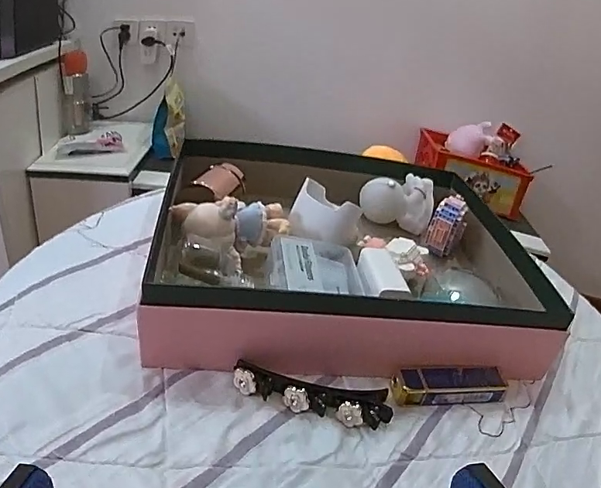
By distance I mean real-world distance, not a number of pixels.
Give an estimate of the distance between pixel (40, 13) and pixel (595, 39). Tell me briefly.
Roughly 171.1 cm.
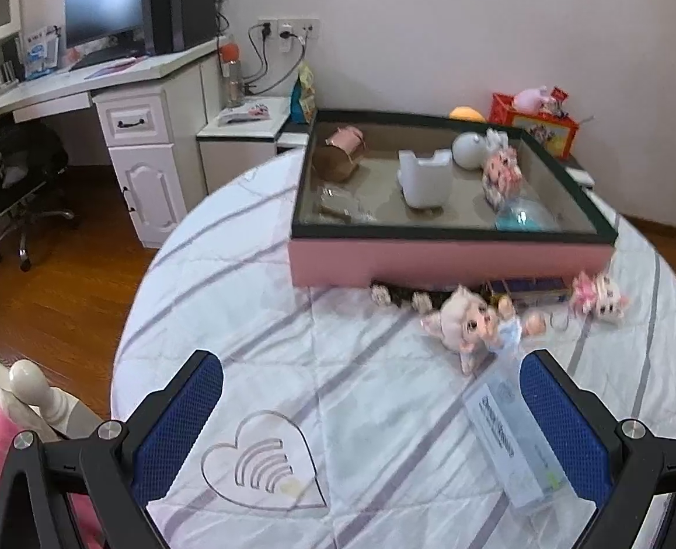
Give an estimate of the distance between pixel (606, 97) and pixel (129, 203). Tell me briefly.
Roughly 205.9 cm.
